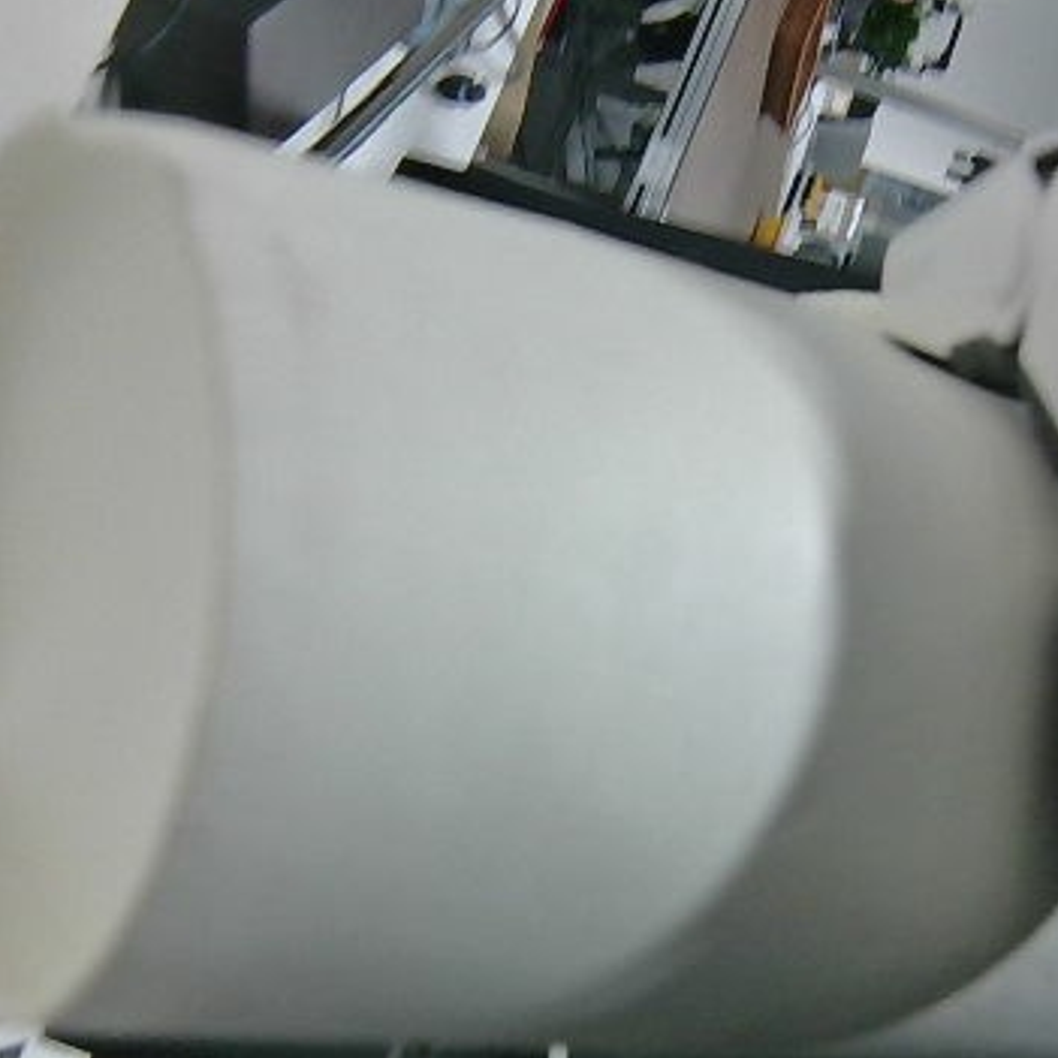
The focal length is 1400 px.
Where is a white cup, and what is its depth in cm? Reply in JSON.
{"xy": [450, 619], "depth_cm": 8.9}
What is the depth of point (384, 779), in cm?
9.0
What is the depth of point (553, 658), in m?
0.092
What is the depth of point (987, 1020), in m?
0.133
